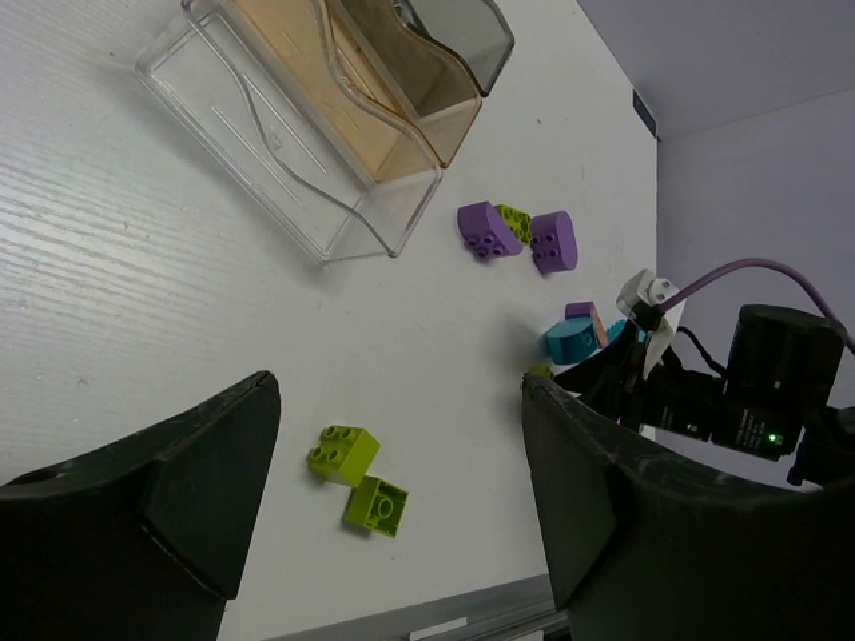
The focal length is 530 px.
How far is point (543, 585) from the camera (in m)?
0.536
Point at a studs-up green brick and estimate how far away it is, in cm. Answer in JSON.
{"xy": [342, 457], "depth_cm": 31.8}
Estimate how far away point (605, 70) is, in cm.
74.0
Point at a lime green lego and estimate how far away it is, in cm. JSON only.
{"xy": [517, 221], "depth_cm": 49.3}
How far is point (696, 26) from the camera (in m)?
0.703
